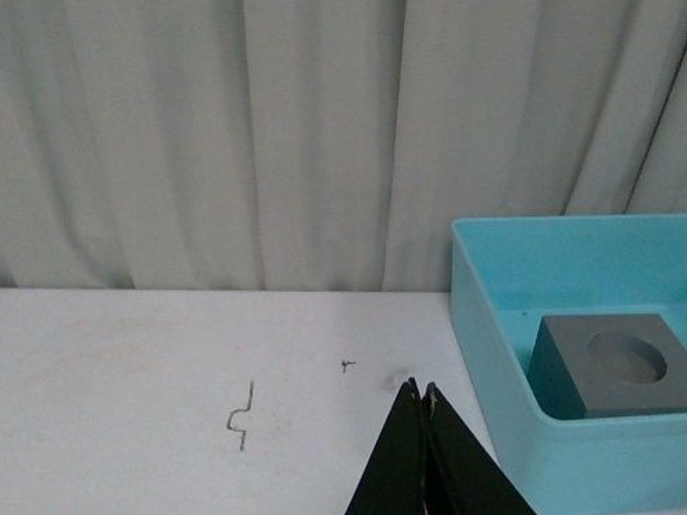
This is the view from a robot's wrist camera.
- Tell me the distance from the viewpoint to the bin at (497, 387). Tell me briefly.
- The depth of the bin at (497, 387) is 37.9 centimeters.
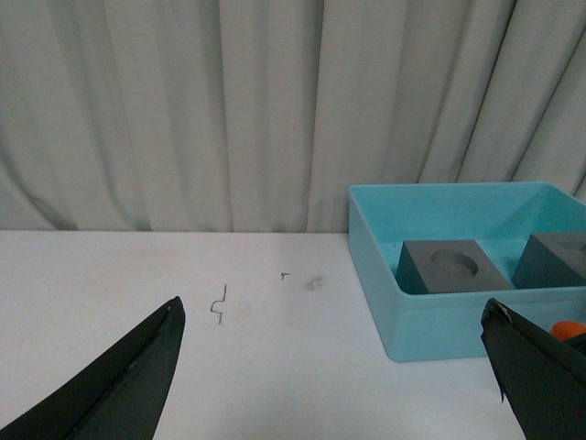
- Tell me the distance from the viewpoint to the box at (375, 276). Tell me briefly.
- The depth of the box at (375, 276) is 41.6 centimeters.
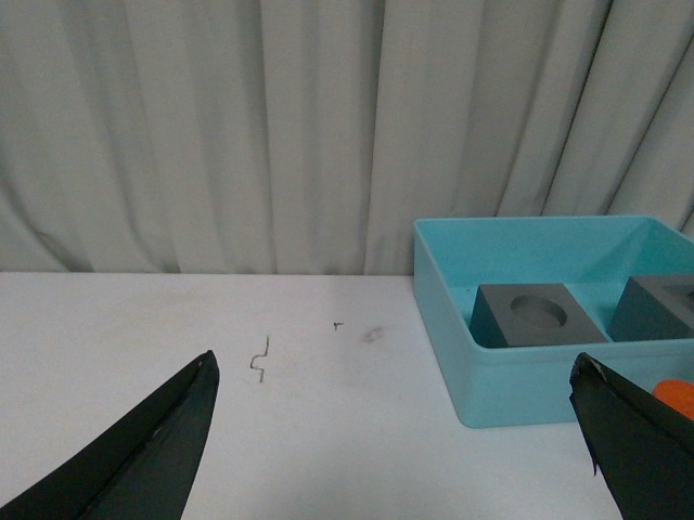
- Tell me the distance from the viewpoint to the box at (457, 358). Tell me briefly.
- The depth of the box at (457, 358) is 38.3 centimeters.
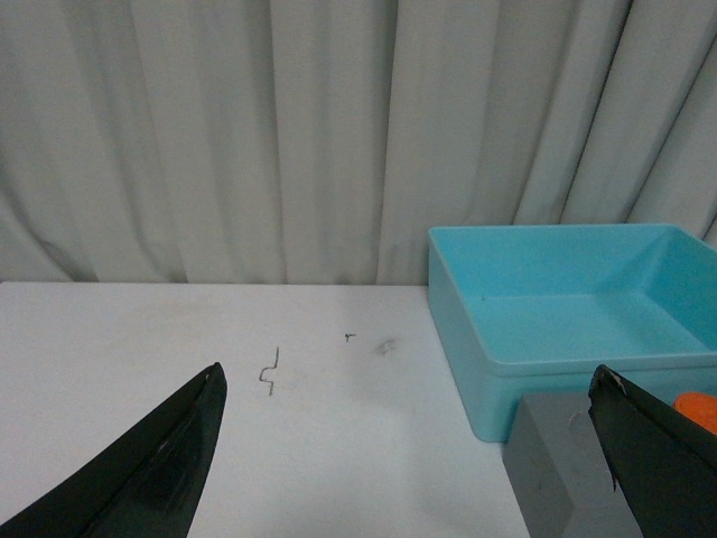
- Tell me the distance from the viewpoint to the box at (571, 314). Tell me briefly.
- The depth of the box at (571, 314) is 55.5 centimeters.
